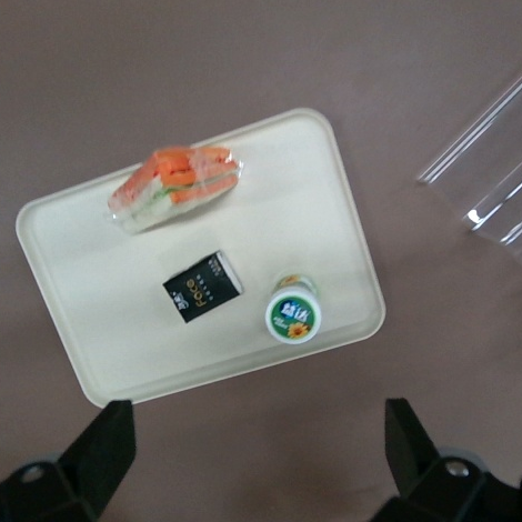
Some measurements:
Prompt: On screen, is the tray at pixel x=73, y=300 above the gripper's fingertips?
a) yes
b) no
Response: a) yes

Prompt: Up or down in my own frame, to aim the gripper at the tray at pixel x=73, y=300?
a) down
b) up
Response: a) down

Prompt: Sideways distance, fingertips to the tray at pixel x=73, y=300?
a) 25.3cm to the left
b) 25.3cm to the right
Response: a) 25.3cm to the left

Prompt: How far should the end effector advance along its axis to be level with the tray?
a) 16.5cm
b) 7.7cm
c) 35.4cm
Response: c) 35.4cm

